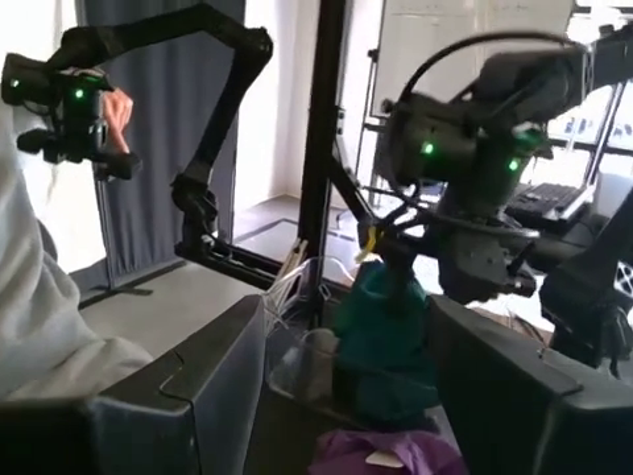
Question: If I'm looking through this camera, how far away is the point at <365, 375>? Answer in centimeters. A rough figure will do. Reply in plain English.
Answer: From the viewpoint of this photo, the point at <365, 375> is 45 centimeters away.

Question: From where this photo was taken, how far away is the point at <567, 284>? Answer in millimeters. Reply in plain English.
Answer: Seen from the camera, the point at <567, 284> lies at a depth of 474 millimeters.

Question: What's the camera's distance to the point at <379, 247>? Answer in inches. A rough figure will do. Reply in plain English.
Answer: The point at <379, 247> sits 16 inches from the camera.

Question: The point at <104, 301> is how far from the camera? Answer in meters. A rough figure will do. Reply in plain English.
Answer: The depth of the point at <104, 301> is 2.23 meters.

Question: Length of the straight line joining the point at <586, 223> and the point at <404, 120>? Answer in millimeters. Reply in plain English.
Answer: Between the point at <586, 223> and the point at <404, 120>, the distance is 762 millimeters.

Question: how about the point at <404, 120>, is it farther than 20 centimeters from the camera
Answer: yes

